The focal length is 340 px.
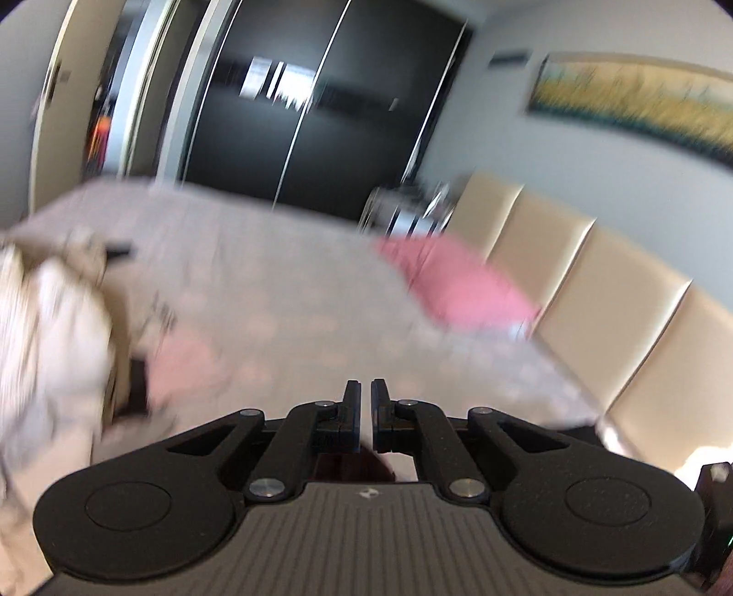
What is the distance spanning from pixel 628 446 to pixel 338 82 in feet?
8.609

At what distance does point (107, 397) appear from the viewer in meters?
0.349

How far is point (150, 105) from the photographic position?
256.2 centimetres

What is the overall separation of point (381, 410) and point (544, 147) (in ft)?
5.780

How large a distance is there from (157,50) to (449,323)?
3.689 meters

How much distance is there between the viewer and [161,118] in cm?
280.6

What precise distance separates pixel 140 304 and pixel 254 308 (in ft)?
0.910

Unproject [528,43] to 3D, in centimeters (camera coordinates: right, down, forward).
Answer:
(99.7, -162.6, 147.9)

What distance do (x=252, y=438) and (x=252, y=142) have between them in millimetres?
2518

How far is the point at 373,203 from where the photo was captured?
7.446ft

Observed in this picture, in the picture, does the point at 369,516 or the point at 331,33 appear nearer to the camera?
the point at 369,516

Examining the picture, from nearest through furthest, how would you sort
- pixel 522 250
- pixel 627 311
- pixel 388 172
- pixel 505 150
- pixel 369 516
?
pixel 369 516
pixel 627 311
pixel 522 250
pixel 505 150
pixel 388 172

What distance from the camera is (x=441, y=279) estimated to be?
3.927ft

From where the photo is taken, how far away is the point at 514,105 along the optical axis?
162.0cm

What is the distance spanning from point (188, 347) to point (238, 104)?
2.144 meters

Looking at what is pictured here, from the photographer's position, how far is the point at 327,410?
100mm

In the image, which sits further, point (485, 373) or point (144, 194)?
point (144, 194)

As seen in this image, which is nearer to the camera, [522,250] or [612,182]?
[612,182]

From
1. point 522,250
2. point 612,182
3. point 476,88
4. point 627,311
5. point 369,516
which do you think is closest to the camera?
point 369,516

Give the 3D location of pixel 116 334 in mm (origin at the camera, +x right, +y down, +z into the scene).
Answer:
(-393, 46, 424)

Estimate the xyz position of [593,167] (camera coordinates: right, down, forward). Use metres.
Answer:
(0.955, -0.586, 1.137)

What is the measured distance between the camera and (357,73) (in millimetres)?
2056

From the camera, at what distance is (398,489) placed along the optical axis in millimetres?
59
